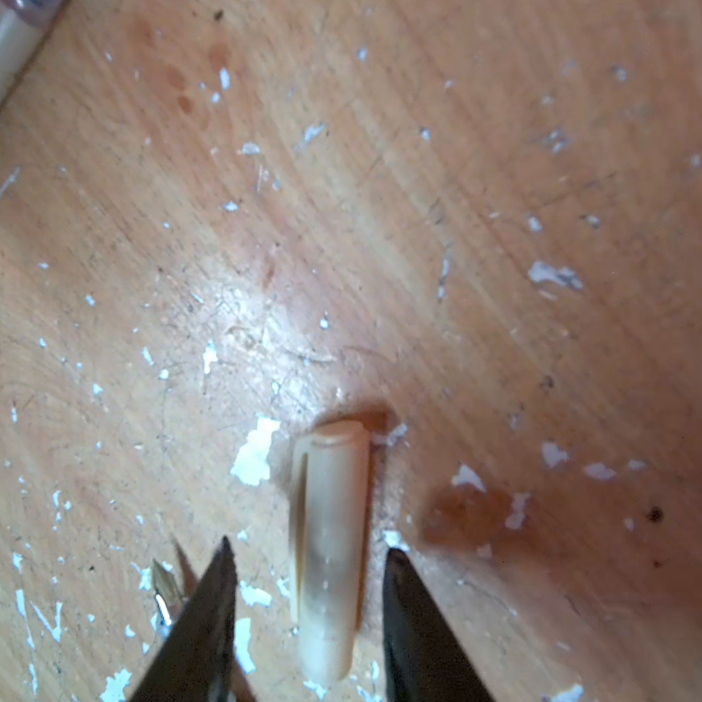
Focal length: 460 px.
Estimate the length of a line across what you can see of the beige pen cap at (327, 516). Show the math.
Real size ≈ 6.2 cm
Edges: (322, 684), (331, 423)
Size in pixels = sqrt((331 - 322)^2 + (684 - 423)^2) = 261 px
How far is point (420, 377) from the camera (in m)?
0.094
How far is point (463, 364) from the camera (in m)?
0.091
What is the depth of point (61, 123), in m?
0.111
